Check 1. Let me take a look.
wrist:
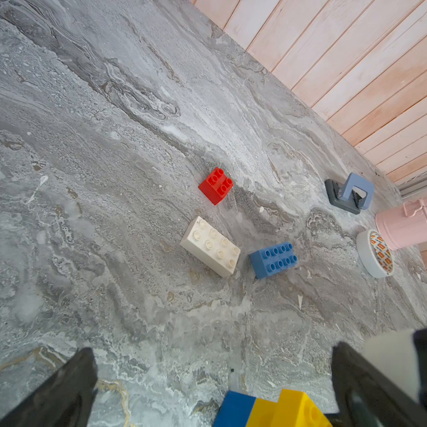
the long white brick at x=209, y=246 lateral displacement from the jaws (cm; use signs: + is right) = -0.5
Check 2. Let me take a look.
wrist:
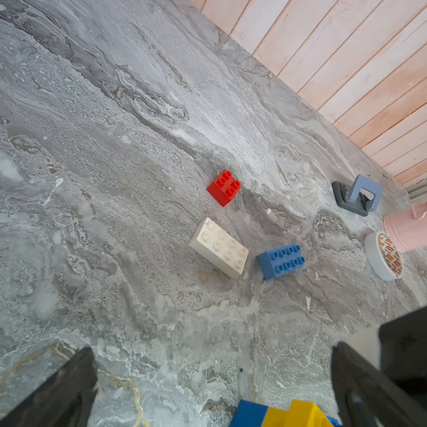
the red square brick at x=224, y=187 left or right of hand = right
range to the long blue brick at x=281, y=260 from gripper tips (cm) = 22.8
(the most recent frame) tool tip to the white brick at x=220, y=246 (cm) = 16.6
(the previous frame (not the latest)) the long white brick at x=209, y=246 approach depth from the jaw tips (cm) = 15.3
